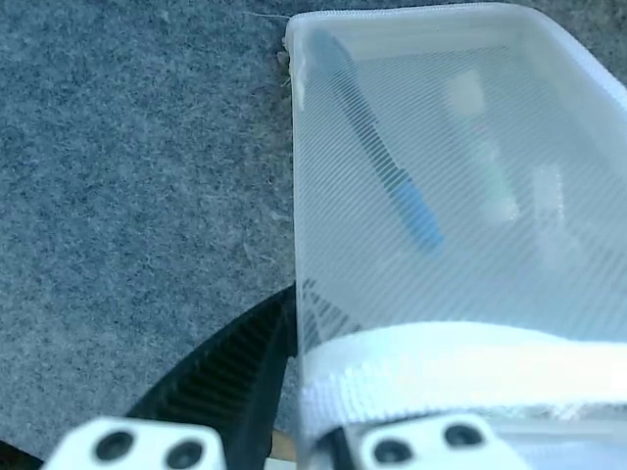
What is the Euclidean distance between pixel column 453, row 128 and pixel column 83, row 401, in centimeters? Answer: 28.8 cm
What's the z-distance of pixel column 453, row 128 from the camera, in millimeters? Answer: 220 mm
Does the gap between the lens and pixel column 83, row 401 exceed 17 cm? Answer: Yep
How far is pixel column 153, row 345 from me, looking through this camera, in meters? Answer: 0.293 m
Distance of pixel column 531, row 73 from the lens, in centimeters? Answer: 22.3 cm
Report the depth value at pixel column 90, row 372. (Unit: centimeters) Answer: 29.6 cm
